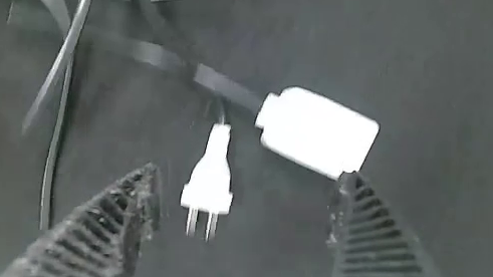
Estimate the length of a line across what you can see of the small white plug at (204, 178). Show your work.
Physical span ≈ 2.2 cm
Edge pixels: (190, 173), (230, 187)
Apparent span = √((230 - 190)² + (187 - 173)²) = 42 px
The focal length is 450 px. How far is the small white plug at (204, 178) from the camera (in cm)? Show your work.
Depth = focal length · physical span / apparent span = 450 · 2.2 / 42 = 23.6 cm
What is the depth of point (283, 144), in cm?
23.1
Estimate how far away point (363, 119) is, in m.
0.23
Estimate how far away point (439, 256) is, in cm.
25.8
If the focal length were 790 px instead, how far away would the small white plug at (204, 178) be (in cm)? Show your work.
Depth = focal length · physical span / apparent span = 790 · 2.2 / 42 = 41.4 cm
